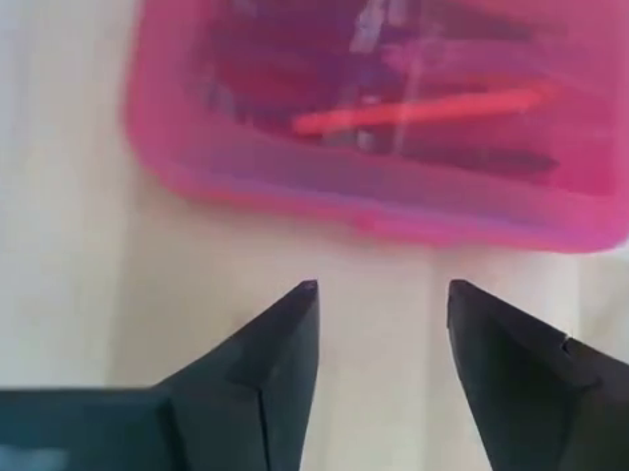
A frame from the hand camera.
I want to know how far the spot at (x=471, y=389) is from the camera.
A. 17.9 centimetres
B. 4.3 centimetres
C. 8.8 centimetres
C
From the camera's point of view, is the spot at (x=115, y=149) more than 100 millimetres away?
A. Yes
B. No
A
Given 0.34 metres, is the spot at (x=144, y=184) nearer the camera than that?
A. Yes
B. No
A
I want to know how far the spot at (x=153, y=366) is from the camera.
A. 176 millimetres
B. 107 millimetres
A
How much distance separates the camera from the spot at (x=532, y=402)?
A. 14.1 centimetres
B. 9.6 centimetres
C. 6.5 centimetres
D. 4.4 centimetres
C
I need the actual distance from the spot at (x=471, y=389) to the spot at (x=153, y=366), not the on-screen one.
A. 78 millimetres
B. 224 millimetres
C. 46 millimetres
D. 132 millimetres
D
